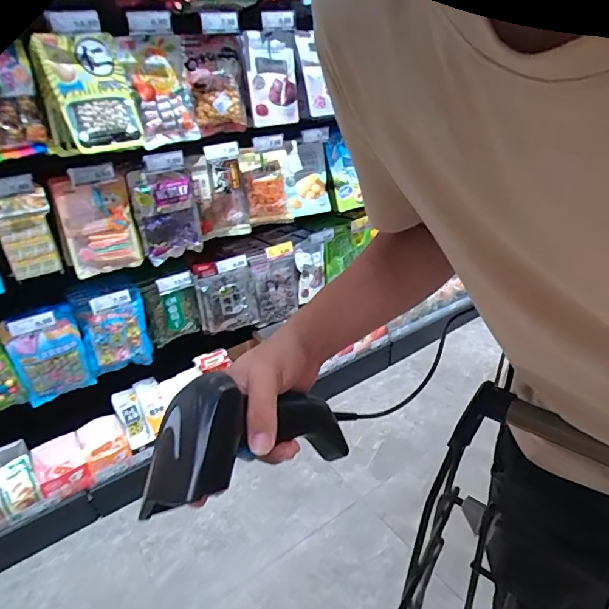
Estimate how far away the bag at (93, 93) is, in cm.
100.1
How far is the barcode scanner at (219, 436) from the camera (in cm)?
33.4
